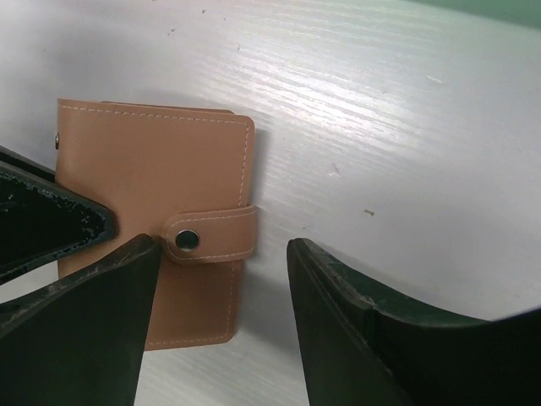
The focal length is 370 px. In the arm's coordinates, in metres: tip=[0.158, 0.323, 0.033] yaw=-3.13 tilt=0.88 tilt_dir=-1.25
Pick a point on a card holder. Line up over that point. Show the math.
Card holder: pixel (157, 160)
Going straight down, the gripper lands at: (222, 245)
Gap right in the picture ≈ -0.022 m
Gap up in the picture ≈ 0.034 m
Picture right, in the arm's axes = (cos(yaw), sin(yaw)) = (cos(-3.13), sin(-3.13)) = (-1.000, -0.012)
Picture up, in the arm's axes = (-sin(yaw), cos(yaw)) = (0.012, -1.000)
Move = gap right × picture right + gap up × picture up = -0.022 × (-1.000, -0.012) + 0.034 × (0.012, -1.000) = (0.022, -0.034) m
Goal = tip + move = (0.158, 0.323) + (0.022, -0.034) = (0.180, 0.289) m
Distance to move = √(0.022² + (-0.034)²) = 0.040 m
Already lined up (within 0.02 m)? 0.040 ≥ 0.02, so no
